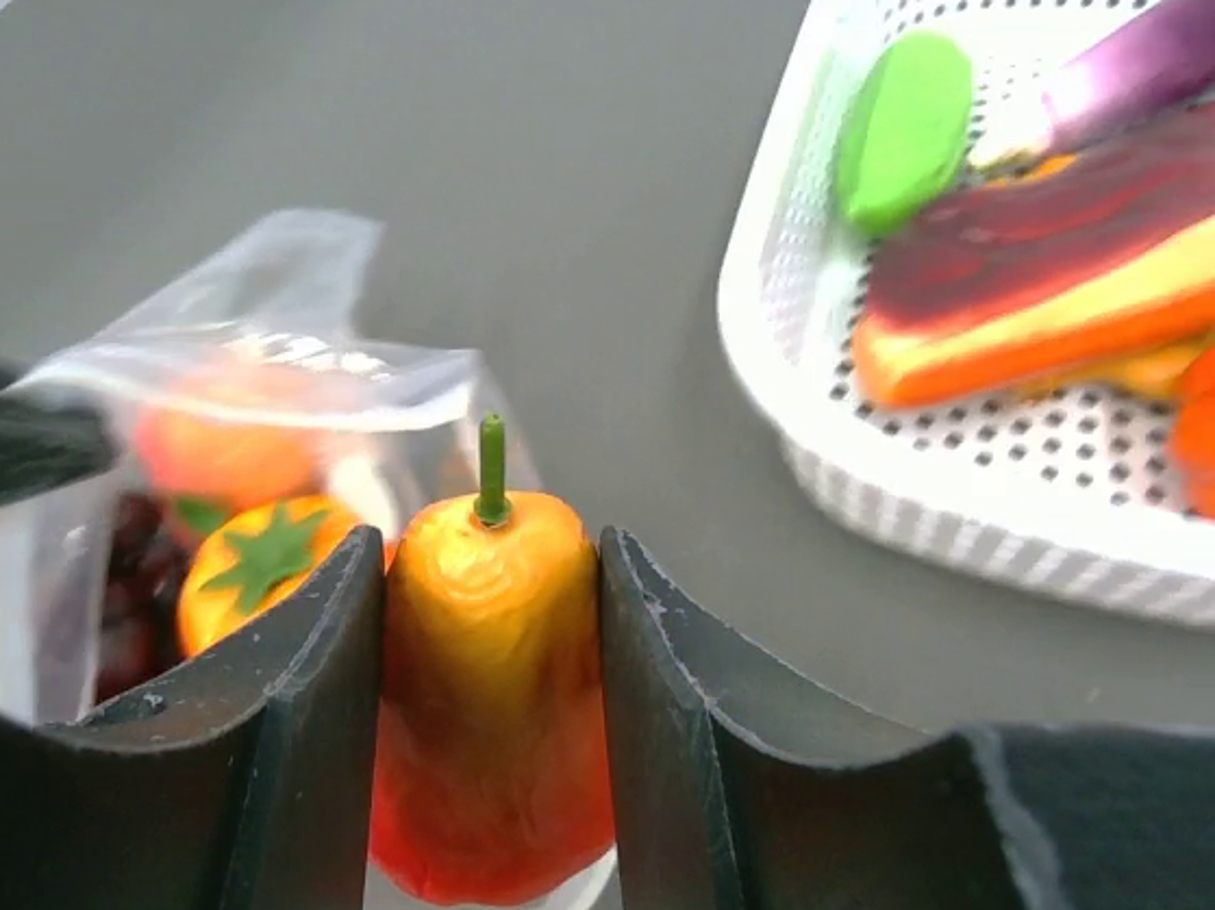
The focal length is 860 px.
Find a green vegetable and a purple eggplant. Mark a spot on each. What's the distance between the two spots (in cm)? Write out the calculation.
Green vegetable: pixel (903, 137), depth: about 33.9 cm
Purple eggplant: pixel (1155, 66), depth: about 34.7 cm
Gap across the image: about 11.3 cm
Depth gap = 34.7 - 33.9 = 0.8 cm
Distance = sqrt(gap across the image^2 + depth gap^2) = sqrt(11.3^2 + 0.8^2) = 11.3 cm
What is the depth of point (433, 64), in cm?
52.2
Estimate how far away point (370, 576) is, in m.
0.119
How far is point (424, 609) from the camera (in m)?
0.125
